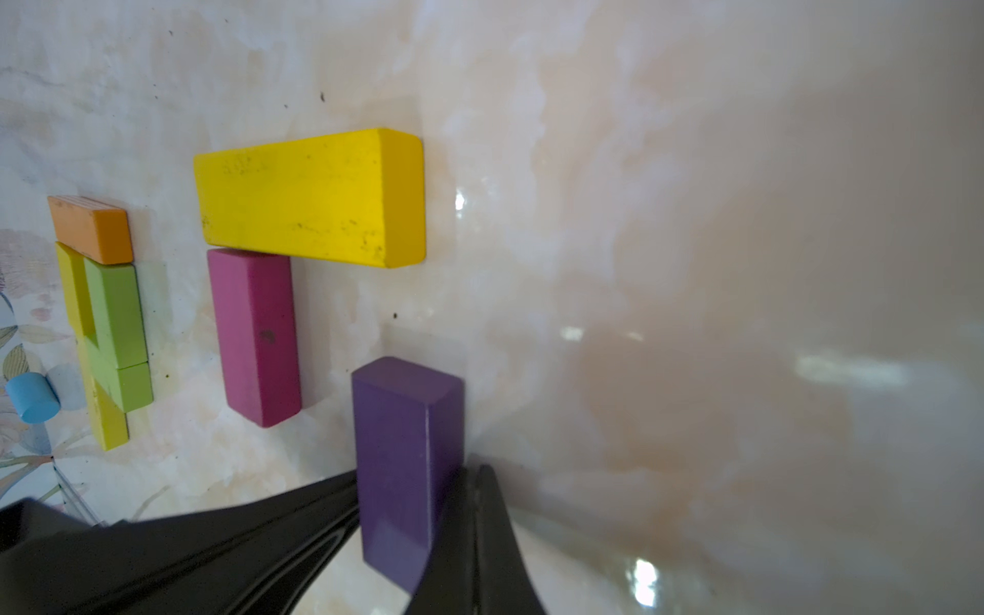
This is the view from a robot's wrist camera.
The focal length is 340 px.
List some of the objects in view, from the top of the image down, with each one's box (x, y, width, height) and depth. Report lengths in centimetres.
- yellow block: [194, 129, 231, 139]; 8.4 cm
- orange block: [48, 196, 85, 69]; 19.2 cm
- magenta block: [208, 249, 93, 178]; 11.7 cm
- green block: [85, 258, 63, 111]; 20.5 cm
- green block: [85, 337, 68, 76]; 21.9 cm
- yellow block: [77, 343, 52, 107]; 26.3 cm

